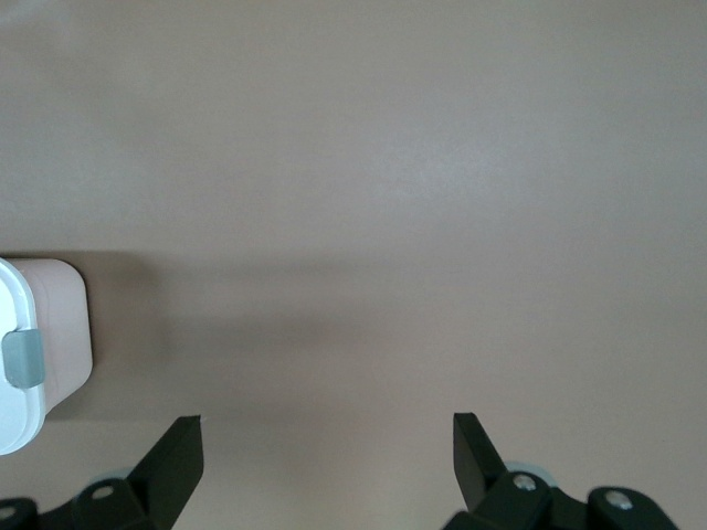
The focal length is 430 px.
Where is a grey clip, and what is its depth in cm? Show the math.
Location: (23, 352)
Edge pixels: (19, 330), (27, 387)
Apparent size = √((27 - 19)² + (387 - 330)²) = 58 px
Actual size ≈ 6.4 cm
Depth = focal length × actual size / apparent size = 430 × 6.4 / 58 = 47.4 cm
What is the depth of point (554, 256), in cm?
58.4
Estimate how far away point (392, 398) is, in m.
0.623
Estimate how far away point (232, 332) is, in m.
0.619
